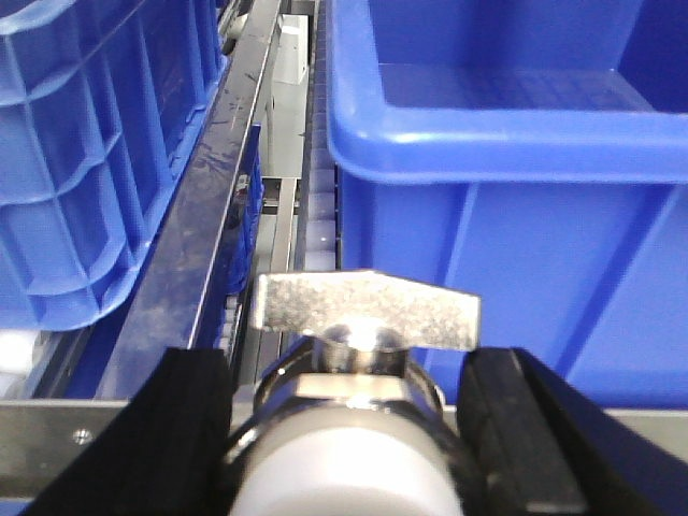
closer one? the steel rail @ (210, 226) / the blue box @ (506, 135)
The blue box
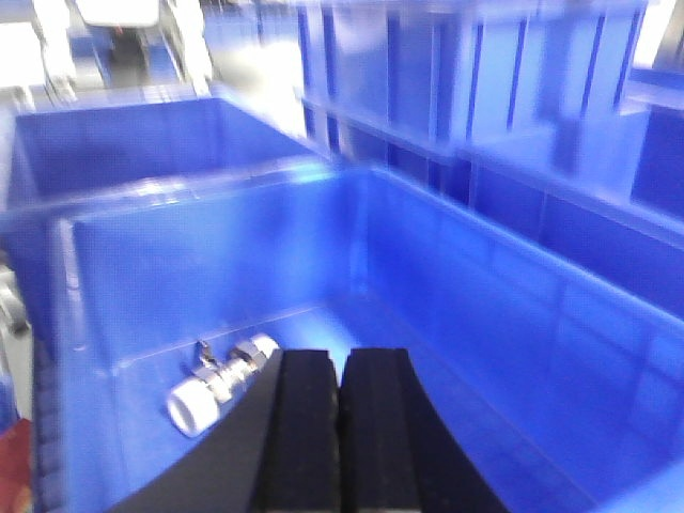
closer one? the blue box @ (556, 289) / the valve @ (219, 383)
The blue box
